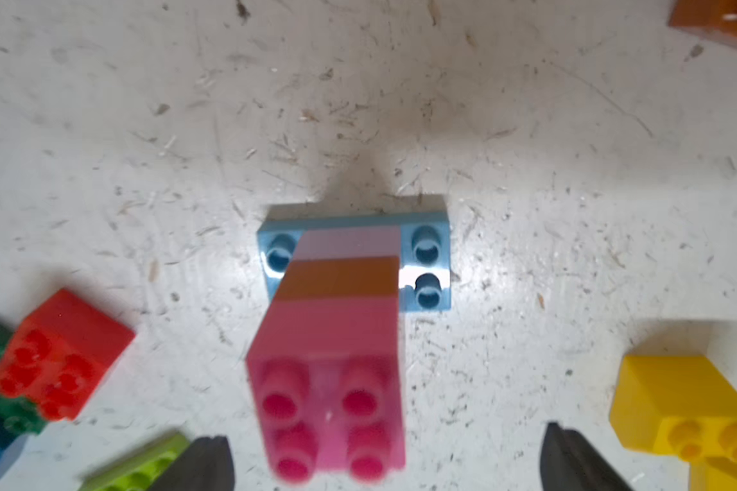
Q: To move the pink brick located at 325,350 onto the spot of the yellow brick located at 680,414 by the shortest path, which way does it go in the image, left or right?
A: right
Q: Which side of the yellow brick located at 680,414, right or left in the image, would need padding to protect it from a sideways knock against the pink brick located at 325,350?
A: left
